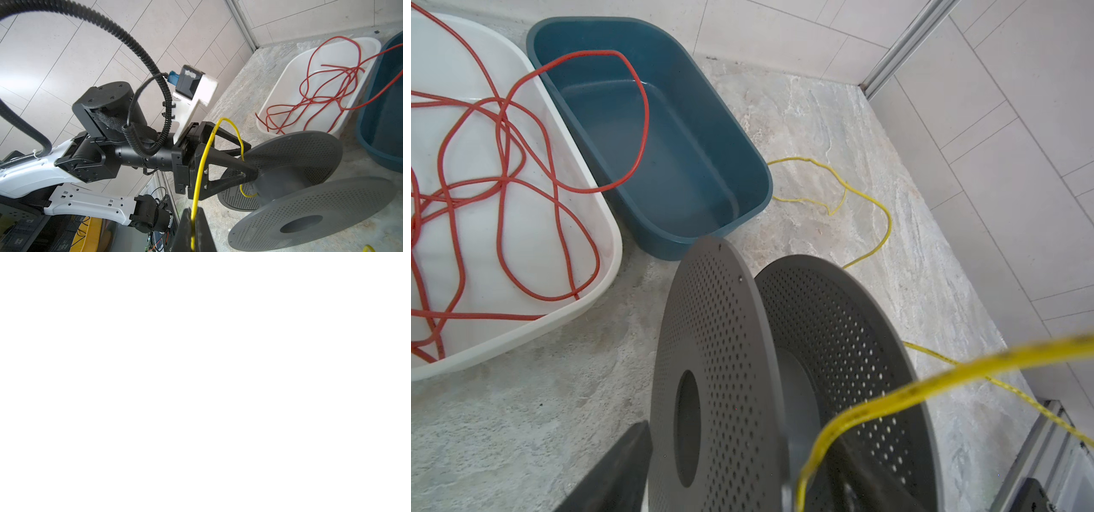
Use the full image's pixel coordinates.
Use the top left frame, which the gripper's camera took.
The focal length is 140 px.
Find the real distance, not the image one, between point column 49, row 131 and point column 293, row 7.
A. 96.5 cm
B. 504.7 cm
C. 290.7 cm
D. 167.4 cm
A
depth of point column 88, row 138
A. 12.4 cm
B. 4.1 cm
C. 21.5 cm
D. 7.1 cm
C
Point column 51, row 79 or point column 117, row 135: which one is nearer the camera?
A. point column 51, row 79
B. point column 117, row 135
B
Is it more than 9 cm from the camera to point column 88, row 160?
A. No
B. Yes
B
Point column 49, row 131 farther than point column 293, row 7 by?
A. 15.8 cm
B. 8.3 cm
B
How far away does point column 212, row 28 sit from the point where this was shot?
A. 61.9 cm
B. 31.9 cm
A
